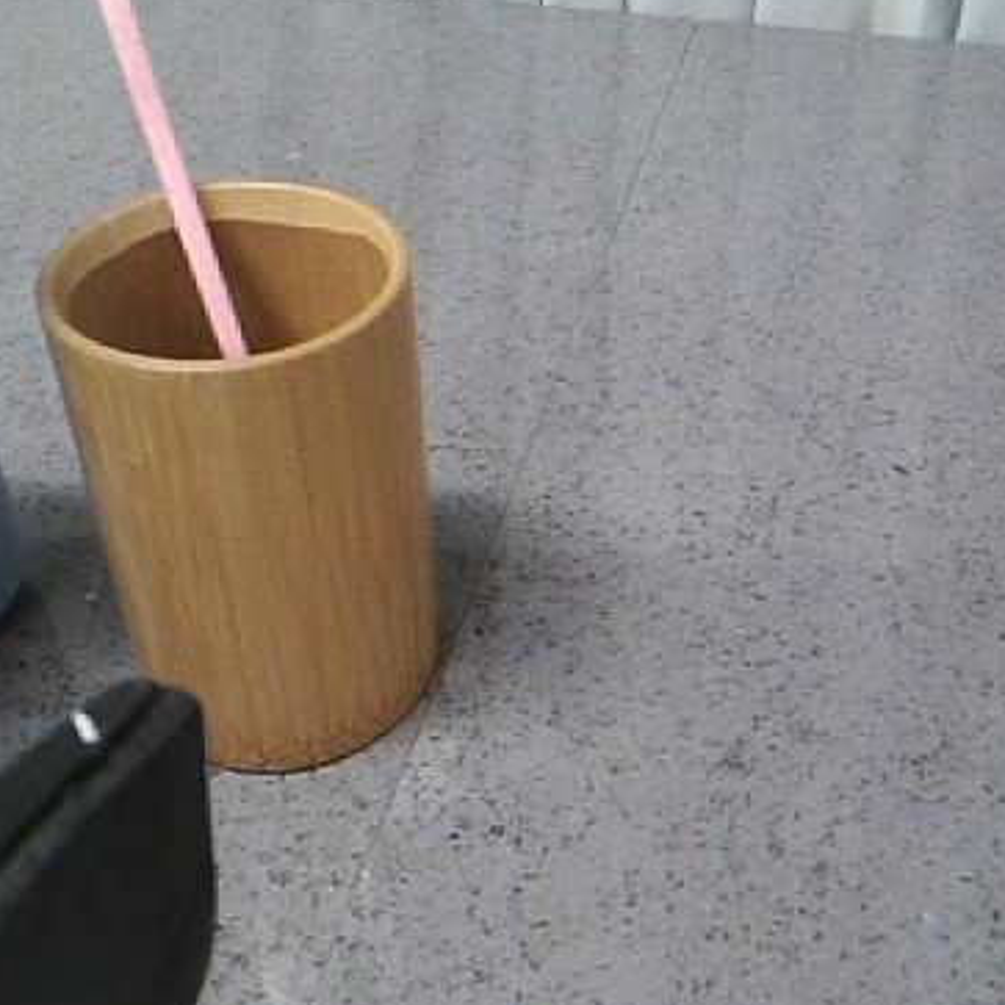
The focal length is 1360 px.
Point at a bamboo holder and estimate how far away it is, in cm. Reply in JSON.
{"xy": [258, 483], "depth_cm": 29.9}
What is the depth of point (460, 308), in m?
0.529
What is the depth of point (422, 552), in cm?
35.5
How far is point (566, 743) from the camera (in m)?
0.363
